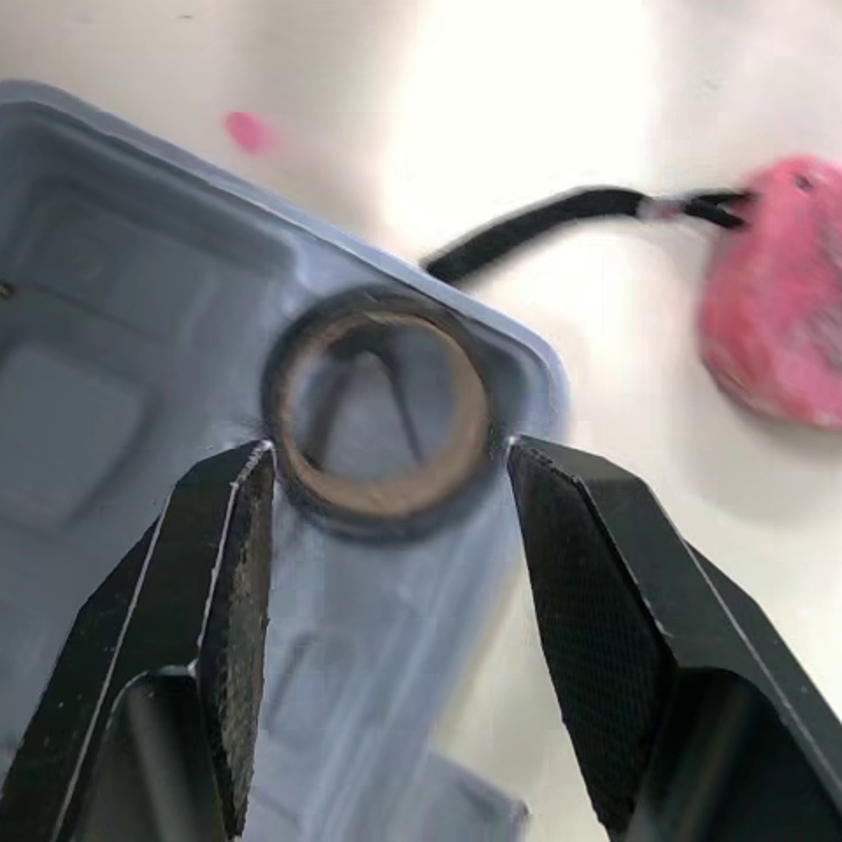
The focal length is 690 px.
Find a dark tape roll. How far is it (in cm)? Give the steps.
Location: (420, 500)
Opposite edges: (349, 291), (411, 540)
Apparent span = √((411 - 349)² + (540 - 291)²) = 257 px
Physical span ≈ 4.7 cm
Distance from the camera = focal length · physical span / apparent span = 690 · 4.7 / 257 = 12.6 cm
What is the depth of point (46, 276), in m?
0.124
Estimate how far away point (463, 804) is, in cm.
12.5
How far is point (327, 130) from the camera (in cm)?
13.8
